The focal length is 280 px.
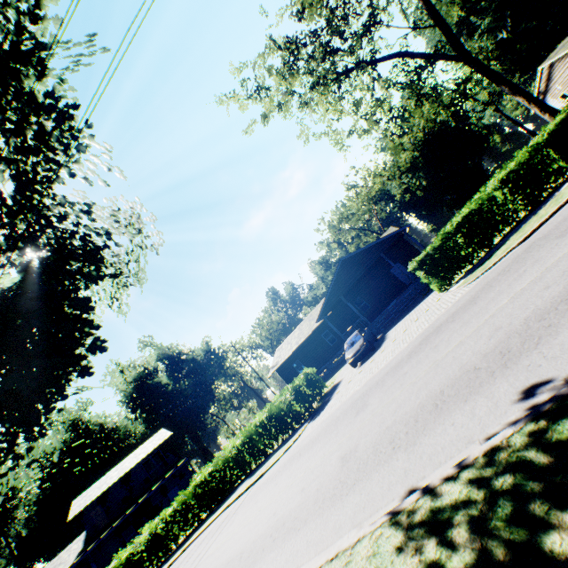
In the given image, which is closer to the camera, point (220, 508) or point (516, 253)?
point (516, 253)

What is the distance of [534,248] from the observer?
28.7 feet

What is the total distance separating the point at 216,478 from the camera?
63.5 ft

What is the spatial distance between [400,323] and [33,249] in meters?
18.9

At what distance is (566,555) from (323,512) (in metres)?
5.00

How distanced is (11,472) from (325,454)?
13400mm

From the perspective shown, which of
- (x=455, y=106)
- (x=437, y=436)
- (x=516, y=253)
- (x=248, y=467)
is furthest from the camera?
(x=455, y=106)

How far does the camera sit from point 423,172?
4697 centimetres

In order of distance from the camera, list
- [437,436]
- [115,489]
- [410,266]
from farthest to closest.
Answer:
[115,489], [410,266], [437,436]

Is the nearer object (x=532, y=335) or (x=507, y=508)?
(x=507, y=508)

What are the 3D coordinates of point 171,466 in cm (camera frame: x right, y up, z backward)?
(-1312, -2131, -3319)

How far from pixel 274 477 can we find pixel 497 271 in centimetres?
1205

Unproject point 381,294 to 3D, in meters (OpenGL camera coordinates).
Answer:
(9.85, -1.03, -28.78)

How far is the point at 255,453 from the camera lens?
60.8 feet

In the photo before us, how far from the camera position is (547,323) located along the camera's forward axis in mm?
4938

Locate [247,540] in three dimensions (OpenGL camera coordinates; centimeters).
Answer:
(-110, -765, -845)

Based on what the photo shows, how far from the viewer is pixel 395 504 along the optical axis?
4.33 meters

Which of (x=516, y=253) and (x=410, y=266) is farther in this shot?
(x=410, y=266)

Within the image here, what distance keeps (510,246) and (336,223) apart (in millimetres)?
57684

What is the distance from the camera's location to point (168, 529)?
18641 millimetres

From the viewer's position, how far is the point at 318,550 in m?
5.01

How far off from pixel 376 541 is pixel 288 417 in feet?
50.4

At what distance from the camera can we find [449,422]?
493 centimetres
